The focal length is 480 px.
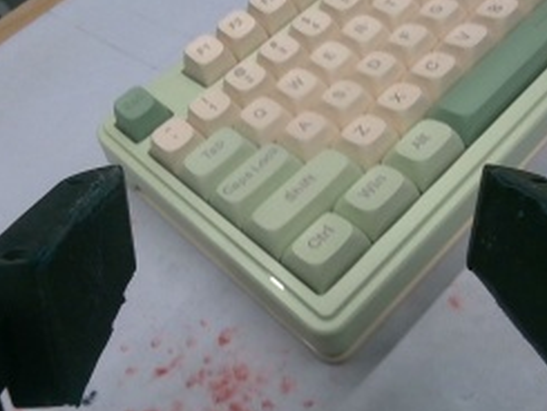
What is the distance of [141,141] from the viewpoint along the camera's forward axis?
19.6 centimetres

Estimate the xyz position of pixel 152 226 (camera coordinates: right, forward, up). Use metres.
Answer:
(-0.051, 0.205, -0.009)

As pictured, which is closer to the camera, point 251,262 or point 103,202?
point 103,202

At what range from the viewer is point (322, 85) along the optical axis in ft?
0.614

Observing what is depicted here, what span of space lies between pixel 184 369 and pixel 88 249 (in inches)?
3.54

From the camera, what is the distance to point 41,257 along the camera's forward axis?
0.234ft

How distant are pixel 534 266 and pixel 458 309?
0.066m

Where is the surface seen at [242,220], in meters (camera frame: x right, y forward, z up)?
(-0.010, 0.160, -0.005)

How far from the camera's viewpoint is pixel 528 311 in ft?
0.289

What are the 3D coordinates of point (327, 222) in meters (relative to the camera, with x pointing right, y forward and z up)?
(0.016, 0.147, -0.005)

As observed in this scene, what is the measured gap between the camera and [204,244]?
0.176 m

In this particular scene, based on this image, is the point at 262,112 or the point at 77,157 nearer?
the point at 262,112

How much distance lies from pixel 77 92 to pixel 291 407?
22.8cm

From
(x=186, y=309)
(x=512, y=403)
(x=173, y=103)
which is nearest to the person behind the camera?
(x=512, y=403)

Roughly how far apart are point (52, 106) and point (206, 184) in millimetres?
166

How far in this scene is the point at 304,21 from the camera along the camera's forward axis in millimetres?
204

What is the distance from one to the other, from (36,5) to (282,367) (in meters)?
0.417

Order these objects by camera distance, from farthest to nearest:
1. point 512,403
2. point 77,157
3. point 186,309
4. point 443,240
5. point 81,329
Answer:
point 77,157, point 186,309, point 443,240, point 512,403, point 81,329

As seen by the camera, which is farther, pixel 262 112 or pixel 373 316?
pixel 262 112

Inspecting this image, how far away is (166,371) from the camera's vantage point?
0.162 meters

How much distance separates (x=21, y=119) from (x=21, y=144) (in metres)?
0.024

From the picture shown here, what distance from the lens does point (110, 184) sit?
0.097 metres

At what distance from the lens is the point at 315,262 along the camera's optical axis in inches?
5.47
